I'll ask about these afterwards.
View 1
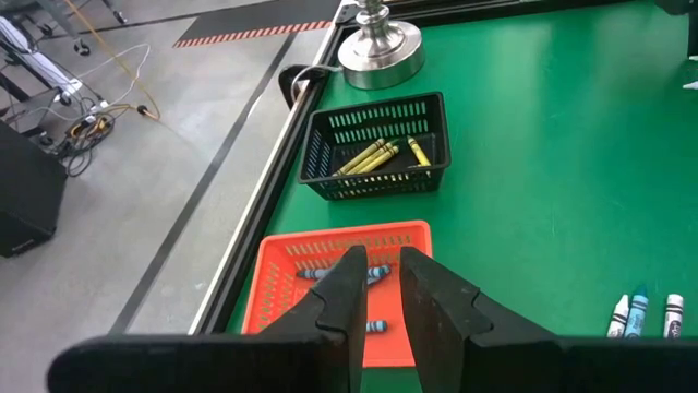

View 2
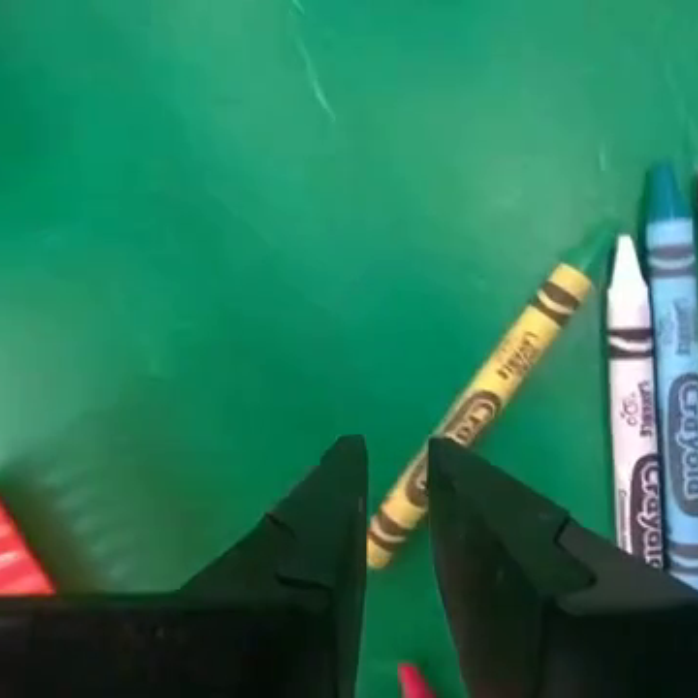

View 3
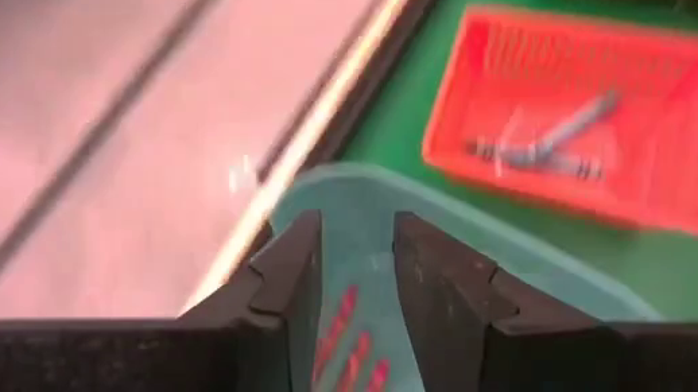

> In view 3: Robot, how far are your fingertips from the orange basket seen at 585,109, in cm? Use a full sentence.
The fingertips are 25.8 cm from the orange basket seen at 585,109.
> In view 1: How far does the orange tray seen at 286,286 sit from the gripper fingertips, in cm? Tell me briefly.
Looks like 24.9 cm.
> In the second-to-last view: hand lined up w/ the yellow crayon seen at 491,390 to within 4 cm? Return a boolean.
True
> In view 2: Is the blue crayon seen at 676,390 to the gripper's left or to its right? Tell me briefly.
Right for the blue crayon seen at 676,390.
